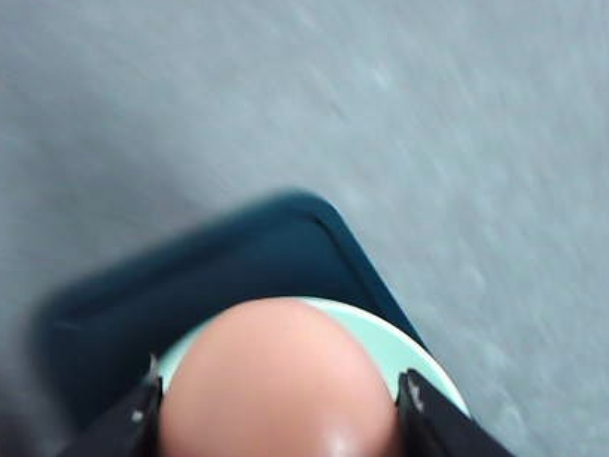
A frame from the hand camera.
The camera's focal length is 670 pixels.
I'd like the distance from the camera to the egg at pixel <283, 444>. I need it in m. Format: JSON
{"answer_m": 0.097}

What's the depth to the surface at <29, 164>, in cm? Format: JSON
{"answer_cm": 35.5}

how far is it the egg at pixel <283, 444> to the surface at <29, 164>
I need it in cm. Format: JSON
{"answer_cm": 30.1}

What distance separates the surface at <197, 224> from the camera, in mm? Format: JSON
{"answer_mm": 355}

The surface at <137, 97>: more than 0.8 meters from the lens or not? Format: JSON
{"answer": false}

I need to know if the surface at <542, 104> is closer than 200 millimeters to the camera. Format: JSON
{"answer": false}

